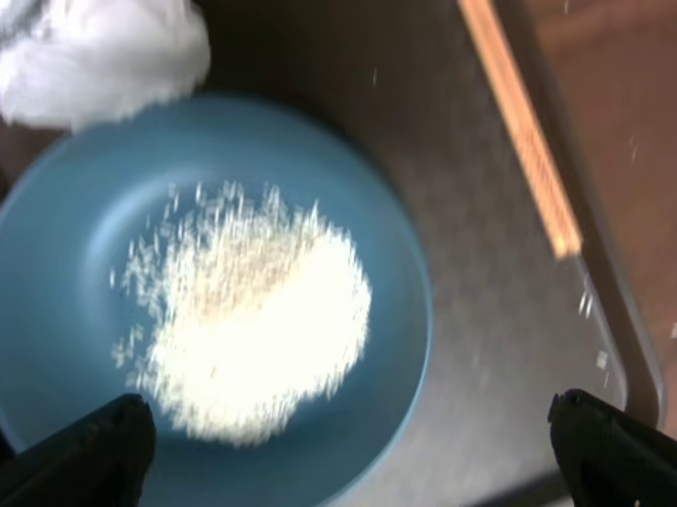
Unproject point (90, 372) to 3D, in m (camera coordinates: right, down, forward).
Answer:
(-0.129, 0.062, 0.241)

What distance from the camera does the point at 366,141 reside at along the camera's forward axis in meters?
0.250

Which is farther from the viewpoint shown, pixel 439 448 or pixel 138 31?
pixel 439 448

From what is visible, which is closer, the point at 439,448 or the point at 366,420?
the point at 366,420

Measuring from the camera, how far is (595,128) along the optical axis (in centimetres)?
25.5

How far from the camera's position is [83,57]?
0.692 feet

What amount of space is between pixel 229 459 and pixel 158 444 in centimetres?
3.9

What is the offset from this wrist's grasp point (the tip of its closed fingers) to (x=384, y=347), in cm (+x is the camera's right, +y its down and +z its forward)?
(2.3, 1.5, 14.3)

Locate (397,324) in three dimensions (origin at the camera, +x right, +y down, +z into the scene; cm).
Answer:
(3.0, 3.6, 23.0)

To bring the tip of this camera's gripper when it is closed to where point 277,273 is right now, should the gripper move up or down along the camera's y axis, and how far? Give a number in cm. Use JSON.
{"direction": "up", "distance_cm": 2.3}

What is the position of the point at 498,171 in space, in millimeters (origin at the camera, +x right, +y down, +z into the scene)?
(89, -46, 253)

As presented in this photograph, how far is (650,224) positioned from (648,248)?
0.046ft

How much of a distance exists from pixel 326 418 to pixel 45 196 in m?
0.175

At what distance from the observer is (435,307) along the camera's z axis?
0.841 feet

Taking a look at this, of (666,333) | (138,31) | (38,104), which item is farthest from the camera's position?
(666,333)

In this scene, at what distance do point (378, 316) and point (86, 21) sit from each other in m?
0.193

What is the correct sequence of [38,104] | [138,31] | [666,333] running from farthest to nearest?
[666,333]
[38,104]
[138,31]

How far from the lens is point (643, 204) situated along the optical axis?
0.850ft

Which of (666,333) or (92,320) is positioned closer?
(92,320)

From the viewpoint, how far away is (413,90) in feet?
0.815

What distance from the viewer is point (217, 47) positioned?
0.244m

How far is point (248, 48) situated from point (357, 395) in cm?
19.4

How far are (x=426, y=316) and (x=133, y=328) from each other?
0.512 ft

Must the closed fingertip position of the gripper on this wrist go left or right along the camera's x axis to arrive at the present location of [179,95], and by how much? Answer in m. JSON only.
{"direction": "left", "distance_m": 0.068}

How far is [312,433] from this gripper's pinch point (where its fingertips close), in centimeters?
16.5

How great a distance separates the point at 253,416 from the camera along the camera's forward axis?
0.822 ft

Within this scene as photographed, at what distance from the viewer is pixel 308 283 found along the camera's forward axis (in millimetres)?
246
